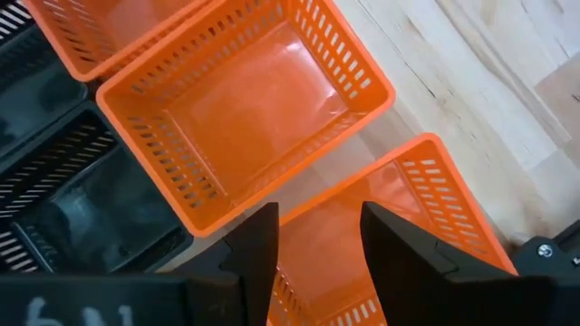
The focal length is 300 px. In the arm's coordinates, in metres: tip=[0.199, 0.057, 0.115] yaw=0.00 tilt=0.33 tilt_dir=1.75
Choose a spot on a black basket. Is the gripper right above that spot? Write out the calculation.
Black basket: at (41, 91)
Where the gripper would land: (316, 182)
Gap right in the image ~ -0.217 m
Gap up in the image ~ 0.072 m
Image right, in the arm's axes = (cos(yaw), sin(yaw)) = (cos(0.00), sin(0.00)) = (1.000, 0.000)
Image up, in the arm's axes = (-sin(yaw), cos(yaw)) = (0.000, 1.000)
Move = gap right * image right + gap up * image up = -0.217 * (1.000, 0.000) + 0.072 * (0.000, 1.000) = (-0.217, 0.072) m
New position = tip + move = (0.199, 0.057) + (-0.217, 0.072) = (-0.018, 0.129) m
Length of the move = sqrt((-0.217)**2 + 0.072**2) = 0.229 m
Lined up (within 0.02 m)? 0.229 >= 0.02, so no
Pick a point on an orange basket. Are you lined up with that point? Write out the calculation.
Orange basket: at (255, 89)
Where the gripper would land: (316, 182)
Gap right in the image ~ -0.048 m
Gap up in the image ~ 0.073 m
Image right, in the arm's axes = (cos(yaw), sin(yaw)) = (cos(0.00), sin(0.00)) = (1.000, 0.000)
Image up, in the arm's axes = (-sin(yaw), cos(yaw)) = (0.000, 1.000)
Move = gap right * image right + gap up * image up = -0.048 * (1.000, 0.000) + 0.073 * (0.000, 1.000) = (-0.048, 0.073) m
New position = tip + move = (0.199, 0.057) + (-0.048, 0.073) = (0.151, 0.130) m
Length of the move = sqrt((-0.048)**2 + 0.073**2) = 0.087 m
Lined up (within 0.02 m)? 0.087 >= 0.02, so no
